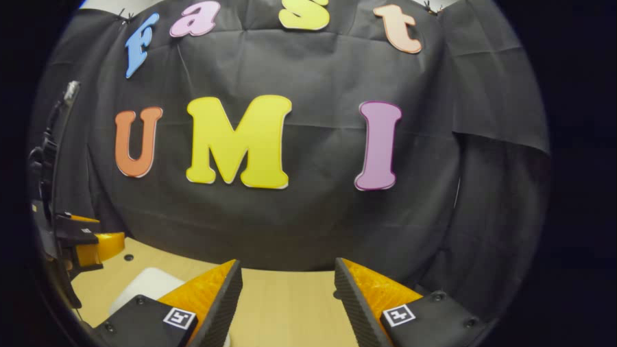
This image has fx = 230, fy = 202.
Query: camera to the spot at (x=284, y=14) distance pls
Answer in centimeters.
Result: 65.3 cm
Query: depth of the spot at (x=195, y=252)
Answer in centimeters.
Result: 77.2 cm
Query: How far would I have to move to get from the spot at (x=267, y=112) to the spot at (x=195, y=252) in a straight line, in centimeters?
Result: 66.7 cm
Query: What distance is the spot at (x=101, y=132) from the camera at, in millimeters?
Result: 698 mm
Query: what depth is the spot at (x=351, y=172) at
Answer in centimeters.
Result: 73.2 cm
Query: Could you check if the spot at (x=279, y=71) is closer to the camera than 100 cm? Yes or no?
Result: Yes
